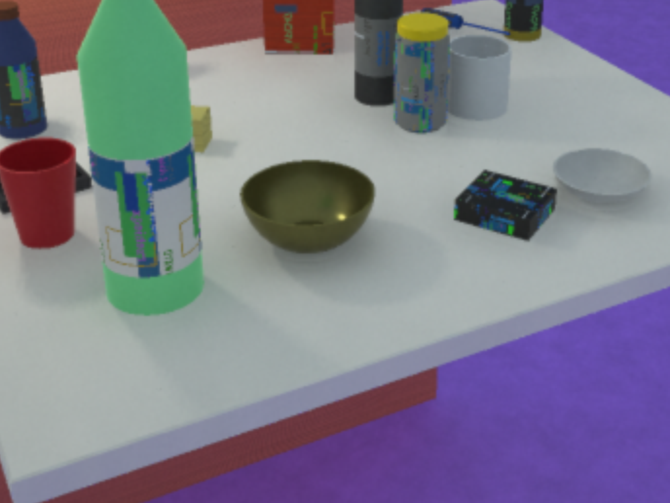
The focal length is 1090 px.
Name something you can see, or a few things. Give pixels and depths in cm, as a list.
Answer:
- bottle (376, 18): 129.1 cm
- mug (478, 78): 128.7 cm

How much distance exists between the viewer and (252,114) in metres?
1.34

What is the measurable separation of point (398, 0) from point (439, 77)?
0.12m

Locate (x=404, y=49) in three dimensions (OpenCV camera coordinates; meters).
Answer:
(0.079, -0.232, 1.235)

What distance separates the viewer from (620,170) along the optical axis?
1.18m

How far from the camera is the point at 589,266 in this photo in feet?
3.43

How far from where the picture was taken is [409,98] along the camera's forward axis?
1262 millimetres

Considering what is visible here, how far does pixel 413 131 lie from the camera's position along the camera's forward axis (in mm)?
1286

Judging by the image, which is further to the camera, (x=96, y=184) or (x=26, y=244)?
(x=26, y=244)

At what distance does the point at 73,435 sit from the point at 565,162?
1.974 feet

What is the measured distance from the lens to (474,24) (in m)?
1.59

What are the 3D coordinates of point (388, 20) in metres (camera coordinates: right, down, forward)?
(0.065, -0.279, 1.294)

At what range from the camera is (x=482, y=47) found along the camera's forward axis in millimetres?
1344

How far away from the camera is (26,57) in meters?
1.24

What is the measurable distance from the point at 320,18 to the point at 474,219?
19.27 inches

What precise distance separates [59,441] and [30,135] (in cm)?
53.3
